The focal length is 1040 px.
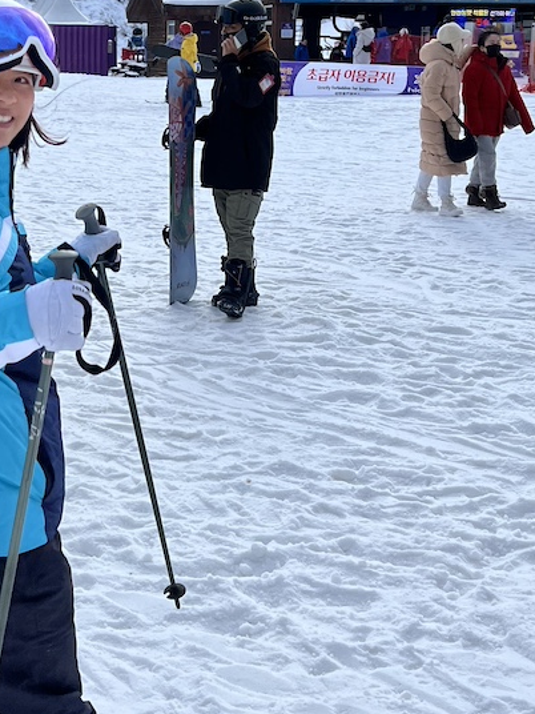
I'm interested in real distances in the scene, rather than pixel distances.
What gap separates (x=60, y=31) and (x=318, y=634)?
26746 millimetres

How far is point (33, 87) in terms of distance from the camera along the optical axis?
1849 mm

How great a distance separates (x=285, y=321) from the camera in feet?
22.4

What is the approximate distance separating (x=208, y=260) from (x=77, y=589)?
4.83m

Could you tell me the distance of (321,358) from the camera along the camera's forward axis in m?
6.12

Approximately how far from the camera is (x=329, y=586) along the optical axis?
12.3ft

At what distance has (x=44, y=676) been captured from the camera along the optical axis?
6.06ft

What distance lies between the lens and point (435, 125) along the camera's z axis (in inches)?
378

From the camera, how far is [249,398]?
549cm

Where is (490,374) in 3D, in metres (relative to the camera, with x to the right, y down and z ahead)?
(1.21, 0.09, 5.91)

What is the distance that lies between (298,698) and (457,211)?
296 inches

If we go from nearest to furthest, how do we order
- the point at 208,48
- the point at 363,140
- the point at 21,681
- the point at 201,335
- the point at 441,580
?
the point at 21,681 → the point at 441,580 → the point at 201,335 → the point at 363,140 → the point at 208,48

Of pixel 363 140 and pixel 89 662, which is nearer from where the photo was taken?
pixel 89 662

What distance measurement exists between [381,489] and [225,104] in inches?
121

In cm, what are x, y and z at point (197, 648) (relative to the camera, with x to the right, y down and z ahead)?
(-23, 91, 335)

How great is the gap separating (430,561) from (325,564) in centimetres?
38

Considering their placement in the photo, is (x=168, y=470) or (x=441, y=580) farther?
(x=168, y=470)

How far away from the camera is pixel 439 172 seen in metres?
9.70

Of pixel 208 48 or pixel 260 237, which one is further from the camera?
pixel 208 48

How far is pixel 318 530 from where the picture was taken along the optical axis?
163 inches

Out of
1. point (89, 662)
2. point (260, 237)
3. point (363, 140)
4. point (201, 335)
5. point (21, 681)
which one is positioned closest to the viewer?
point (21, 681)

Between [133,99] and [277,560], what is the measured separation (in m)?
18.1

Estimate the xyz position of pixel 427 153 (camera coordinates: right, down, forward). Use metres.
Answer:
(1.48, -1.91, 9.82)
